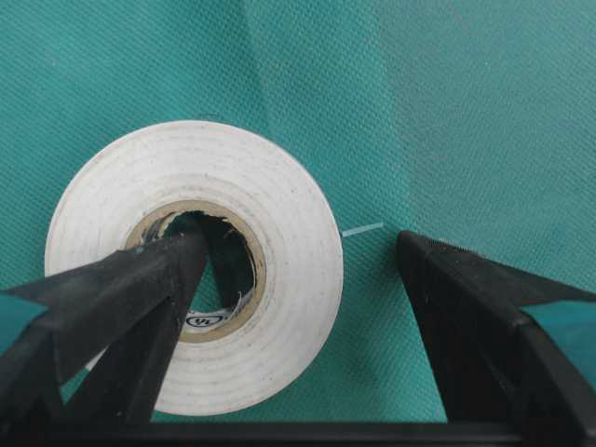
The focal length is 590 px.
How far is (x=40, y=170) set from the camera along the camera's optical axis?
17.0 cm

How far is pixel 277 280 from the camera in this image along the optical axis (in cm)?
15.2

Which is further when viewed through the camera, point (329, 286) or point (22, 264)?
point (22, 264)

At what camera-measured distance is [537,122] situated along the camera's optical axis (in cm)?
17.2

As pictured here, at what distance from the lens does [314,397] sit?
0.179 meters

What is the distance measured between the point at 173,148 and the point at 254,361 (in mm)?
59

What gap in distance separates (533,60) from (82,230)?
0.435 ft

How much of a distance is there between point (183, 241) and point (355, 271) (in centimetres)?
5.2

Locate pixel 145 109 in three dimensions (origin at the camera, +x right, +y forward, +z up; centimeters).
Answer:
(-4.0, 16.6, 3.1)

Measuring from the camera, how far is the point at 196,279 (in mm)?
162

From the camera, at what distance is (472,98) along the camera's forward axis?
16.9cm

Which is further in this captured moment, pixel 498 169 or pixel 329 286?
pixel 498 169

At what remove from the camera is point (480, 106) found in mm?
170

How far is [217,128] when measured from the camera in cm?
14.6

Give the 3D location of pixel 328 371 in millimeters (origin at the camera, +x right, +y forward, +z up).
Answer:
(12, 178, -46)
